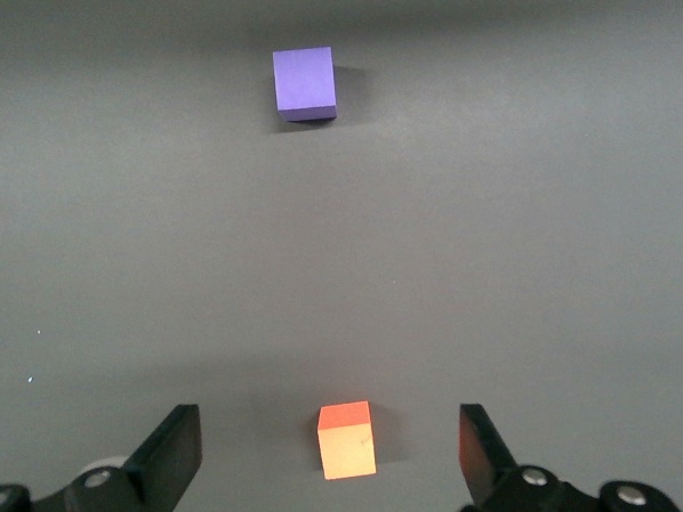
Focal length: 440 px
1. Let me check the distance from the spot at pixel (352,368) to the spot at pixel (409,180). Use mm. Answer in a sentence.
The Euclidean distance from the spot at pixel (352,368) to the spot at pixel (409,180) measures 243 millimeters.
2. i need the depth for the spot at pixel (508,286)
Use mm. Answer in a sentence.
The picture puts the spot at pixel (508,286) at a depth of 539 millimeters.
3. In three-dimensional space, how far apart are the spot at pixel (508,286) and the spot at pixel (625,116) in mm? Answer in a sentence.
Taking depth into account, the spot at pixel (508,286) and the spot at pixel (625,116) are 242 millimeters apart.
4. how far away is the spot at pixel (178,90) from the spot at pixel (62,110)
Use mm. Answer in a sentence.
The segment joining the spot at pixel (62,110) and the spot at pixel (178,90) has a length of 141 millimeters.
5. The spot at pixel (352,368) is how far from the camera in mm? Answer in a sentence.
Seen from the camera, the spot at pixel (352,368) lies at a depth of 554 millimeters.
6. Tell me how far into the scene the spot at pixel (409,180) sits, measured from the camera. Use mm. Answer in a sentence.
From the lens, the spot at pixel (409,180) is about 528 millimeters away.
